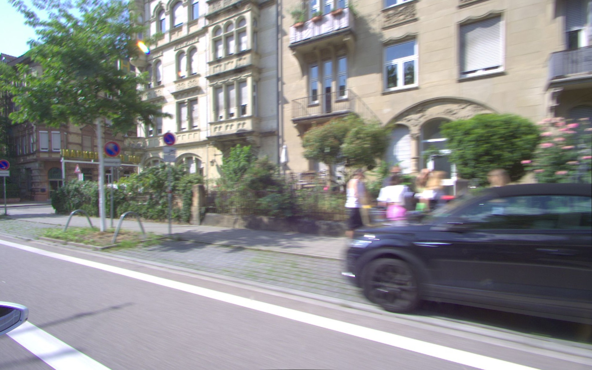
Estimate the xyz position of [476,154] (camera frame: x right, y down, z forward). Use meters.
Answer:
(5.14, -0.98, 8.65)

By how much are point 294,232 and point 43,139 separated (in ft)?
125

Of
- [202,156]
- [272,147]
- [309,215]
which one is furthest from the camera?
[202,156]

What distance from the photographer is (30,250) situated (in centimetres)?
789

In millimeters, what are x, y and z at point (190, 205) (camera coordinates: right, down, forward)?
(-4269, 556, 12138)

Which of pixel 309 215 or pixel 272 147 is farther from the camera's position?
pixel 272 147

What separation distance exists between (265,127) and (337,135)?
28.8 feet

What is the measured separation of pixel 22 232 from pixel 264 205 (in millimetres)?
9172

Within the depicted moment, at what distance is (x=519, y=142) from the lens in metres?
8.37

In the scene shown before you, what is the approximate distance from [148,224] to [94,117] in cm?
504

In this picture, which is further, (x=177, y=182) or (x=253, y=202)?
(x=177, y=182)

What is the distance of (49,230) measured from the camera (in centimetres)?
1133

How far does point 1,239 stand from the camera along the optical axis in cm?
972

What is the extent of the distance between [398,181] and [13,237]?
40.6ft

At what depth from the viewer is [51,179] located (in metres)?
34.8

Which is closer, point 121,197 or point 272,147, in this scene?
point 121,197

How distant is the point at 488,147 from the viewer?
839cm

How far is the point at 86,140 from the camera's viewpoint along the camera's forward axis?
3753cm

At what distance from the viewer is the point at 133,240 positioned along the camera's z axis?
8758mm

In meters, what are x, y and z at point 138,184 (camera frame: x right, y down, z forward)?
(-7.27, -0.29, 13.98)

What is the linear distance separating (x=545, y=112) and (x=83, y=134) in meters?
43.8

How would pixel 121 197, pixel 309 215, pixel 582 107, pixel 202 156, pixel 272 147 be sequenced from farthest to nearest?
pixel 202 156
pixel 272 147
pixel 121 197
pixel 582 107
pixel 309 215

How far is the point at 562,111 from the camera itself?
421 inches
